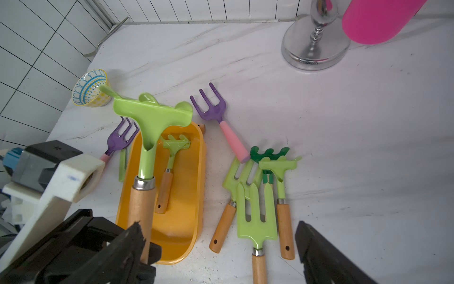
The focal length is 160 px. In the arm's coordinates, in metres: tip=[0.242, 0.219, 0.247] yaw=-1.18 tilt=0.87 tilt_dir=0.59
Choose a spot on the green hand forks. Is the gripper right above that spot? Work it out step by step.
Green hand forks: at (255, 215)
Going straight down, the gripper lands at: (250, 218)
Gap right in the picture ≈ 0.013 m
Gap up in the picture ≈ 0.005 m
Picture right, in the arm's axes = (cos(yaw), sin(yaw)) = (cos(-1.18), sin(-1.18)) = (0.381, -0.925)
Picture up, in the arm's axes = (-sin(yaw), cos(yaw)) = (0.925, 0.381)
Move = gap right × picture right + gap up × picture up = 0.013 × (0.381, -0.925) + 0.005 × (0.925, 0.381) = (0.010, -0.010) m
Target = tip + move = (0.242, 0.219) + (0.010, -0.010) = (0.252, 0.209) m
Length of the move = √(0.010² + (-0.010)²) = 0.014 m
Lined up (within 0.02 m)? 0.014 < 0.02, so yes
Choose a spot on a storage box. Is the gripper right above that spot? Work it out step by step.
Storage box: at (200, 172)
Going straight down, the gripper lands at: (250, 218)
Gap right in the picture ≈ -0.082 m
Gap up in the picture ≈ 0.074 m
Picture right, in the arm's axes = (cos(yaw), sin(yaw)) = (cos(-1.18), sin(-1.18)) = (0.381, -0.925)
Picture up, in the arm's axes = (-sin(yaw), cos(yaw)) = (0.925, 0.381)
Move = gap right × picture right + gap up × picture up = -0.082 × (0.381, -0.925) + 0.074 × (0.925, 0.381) = (0.037, 0.104) m
Target = tip + move = (0.242, 0.219) + (0.037, 0.104) = (0.279, 0.323) m
Length of the move = √(0.037² + 0.104²) = 0.110 m
Lined up (within 0.02 m)? 0.110 ≥ 0.02, so no
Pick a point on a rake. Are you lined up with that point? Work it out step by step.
Rake: at (150, 117)
Going straight down, the gripper lands at: (250, 218)
Gap right in the picture ≈ -0.075 m
Gap up in the picture ≈ 0.089 m
Picture right, in the arm's axes = (cos(yaw), sin(yaw)) = (cos(-1.18), sin(-1.18)) = (0.381, -0.925)
Picture up, in the arm's axes = (-sin(yaw), cos(yaw)) = (0.925, 0.381)
Move = gap right × picture right + gap up × picture up = -0.075 × (0.381, -0.925) + 0.089 × (0.925, 0.381) = (0.054, 0.103) m
Target = tip + move = (0.242, 0.219) + (0.054, 0.103) = (0.296, 0.322) m
Length of the move = √(0.054² + 0.103²) = 0.116 m
Lined up (within 0.02 m)? 0.116 ≥ 0.02, so no
